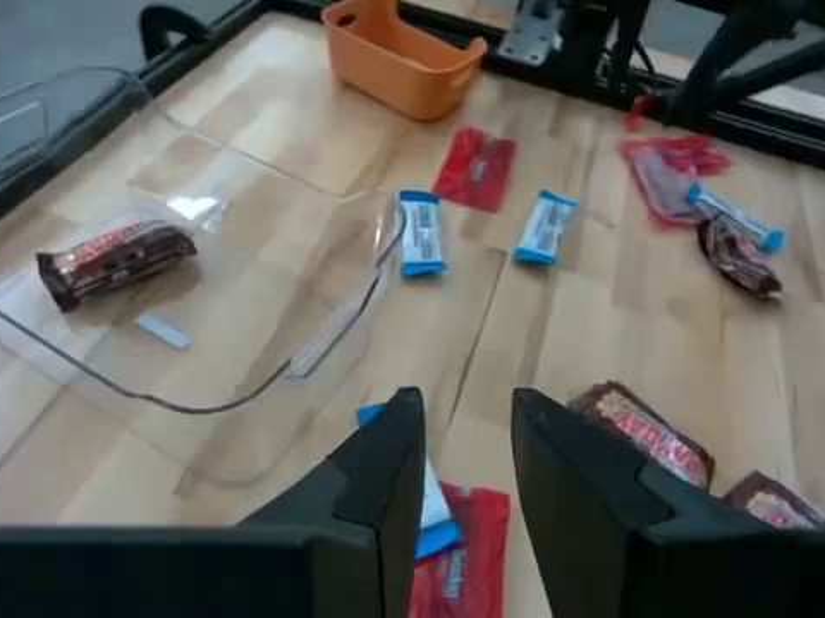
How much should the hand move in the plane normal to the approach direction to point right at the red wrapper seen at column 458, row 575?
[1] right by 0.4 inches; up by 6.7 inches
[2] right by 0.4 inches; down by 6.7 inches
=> 2
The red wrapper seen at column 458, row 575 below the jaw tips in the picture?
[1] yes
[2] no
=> 1
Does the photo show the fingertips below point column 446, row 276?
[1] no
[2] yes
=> 2
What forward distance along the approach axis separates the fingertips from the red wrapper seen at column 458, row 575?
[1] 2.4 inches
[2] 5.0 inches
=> 2
